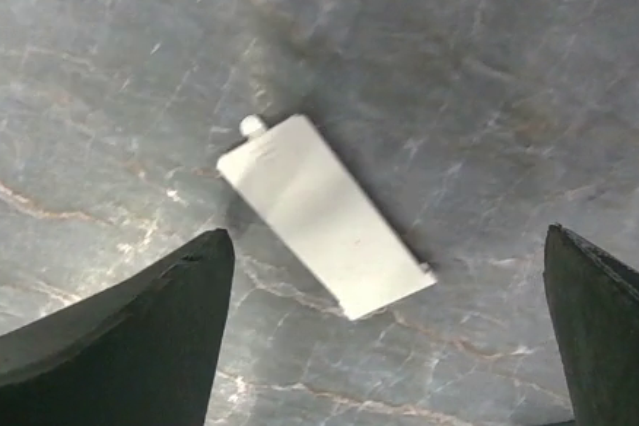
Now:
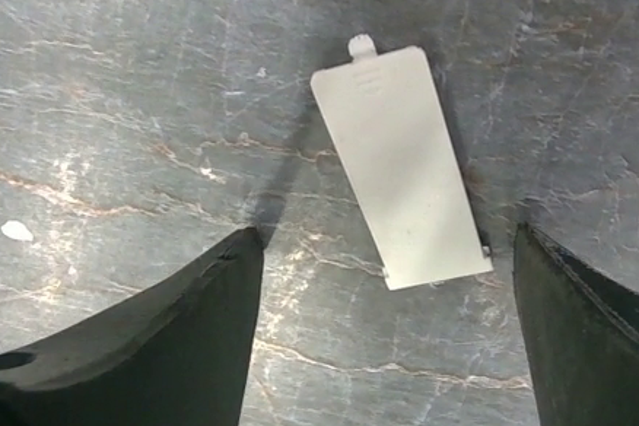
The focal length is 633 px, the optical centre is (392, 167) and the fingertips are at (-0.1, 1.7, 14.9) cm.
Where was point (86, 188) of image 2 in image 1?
[40, 190]
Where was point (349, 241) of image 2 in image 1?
[292, 272]
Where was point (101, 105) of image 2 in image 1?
[82, 117]
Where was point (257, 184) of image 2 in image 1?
[218, 212]
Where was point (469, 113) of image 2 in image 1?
[427, 182]
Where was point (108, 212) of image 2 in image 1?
[57, 215]
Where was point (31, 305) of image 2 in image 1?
out of view
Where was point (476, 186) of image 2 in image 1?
[416, 241]
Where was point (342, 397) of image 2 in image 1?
[243, 410]
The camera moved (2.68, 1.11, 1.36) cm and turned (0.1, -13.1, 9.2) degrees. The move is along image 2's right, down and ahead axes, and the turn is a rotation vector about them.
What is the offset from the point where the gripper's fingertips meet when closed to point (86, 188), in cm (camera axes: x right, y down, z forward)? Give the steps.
Same point in image 1: (40, 190)
Lens distortion: small
With the camera's turn undone = (40, 190) rotated by (-0.1, 13.1, -9.2) degrees = (217, 229)
Shift in x = 217 - 86 = 131 px
Pixels from centre = 217 - 392 = -175 px
Depth = (focal length × move right - pixels from centre × move ahead) / shift = (633 × 2.68 - (-175) × 1.36) / 131 = (1696.44 - (-238)) / 131 = 1934.44 / 131 = 14.8 cm
Right of the camera = (x - centre x) × depth / focal length = (86 - 392) × 14.8 / 633 = -7.2 cm
Down from the camera = (y - centre y) × depth / focal length = (188 - 167) × 14.8 / 633 = 0.5 cm
Offset = (right, down, depth) - fingertips = (-7.2, 0.5, 14.8) - (-0.1, 1.7, 14.9) = (-7.1, -1.2, -0.1) cm
Is that point where the fingertips would close? no
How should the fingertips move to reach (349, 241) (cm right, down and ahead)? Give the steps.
Same point in image 1: (292, 272)
Lens distortion: small
With the camera's turn undone = (292, 272) rotated by (-0.1, 13.1, -9.2) degrees = (455, 275)
Shift in x = 455 - 349 = 106 px
Pixels from centre = 455 - 392 = 63 px
Depth = (focal length × move right - pixels from centre × move ahead) / shift = (633 × 2.68 - 63 × 1.36) / 106 = (1696.44 - 85.68) / 106 = 1610.76 / 106 = 15.2 cm
Right of the camera = (x - centre x) × depth / focal length = (349 - 392) × 15.2 / 633 = -1.0 cm
Down from the camera = (y - centre y) × depth / focal length = (241 - 167) × 15.2 / 633 = 1.8 cm
Offset = (right, down, depth) - fingertips = (-1.0, 1.8, 15.2) - (-0.1, 1.7, 14.9) = (-0.9, 0.1, 0.3) cm
Is that point where the fingertips would close? yes
